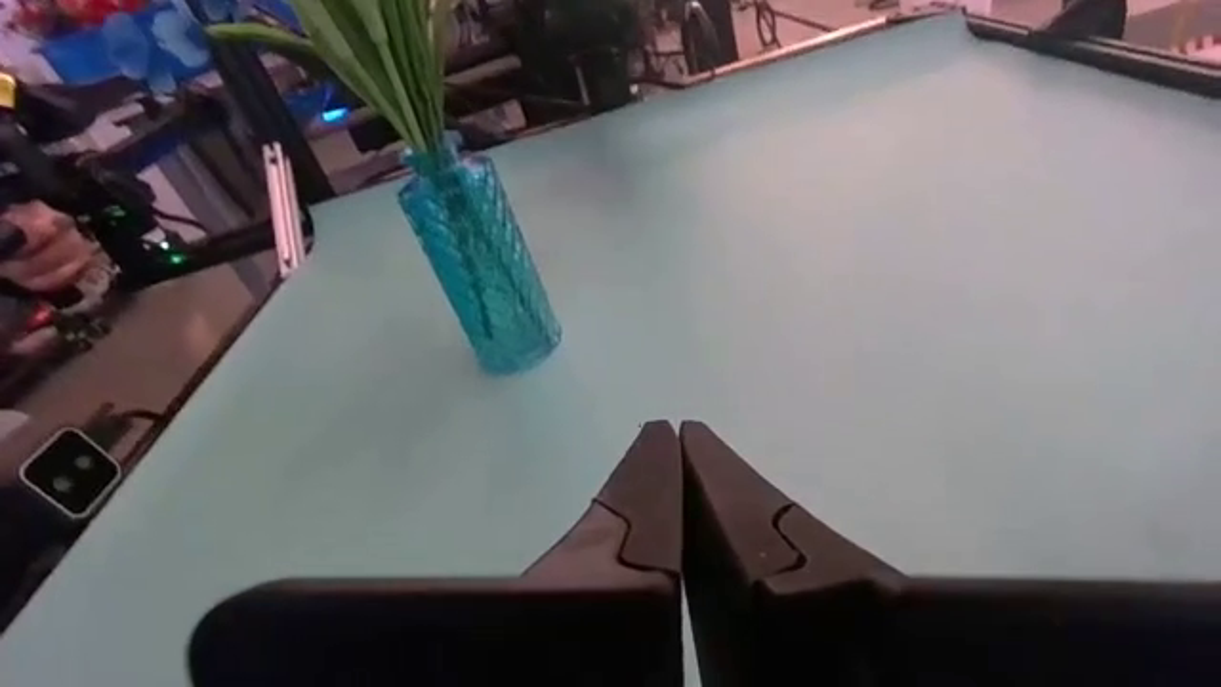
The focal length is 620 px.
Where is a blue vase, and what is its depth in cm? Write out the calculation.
Pixel: (451, 197)
Opposite edges: (430, 151), (535, 363)
Size in pixels = sqrt((535 - 430)^2 + (363 - 151)^2) = 237 px
Real size ≈ 12.5 cm
Depth = focal length * real size / size in pixels = 620 * 12.5 / 237 = 32.7 cm
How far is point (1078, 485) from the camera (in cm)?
20.6
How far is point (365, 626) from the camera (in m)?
0.034
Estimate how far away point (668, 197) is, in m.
0.480
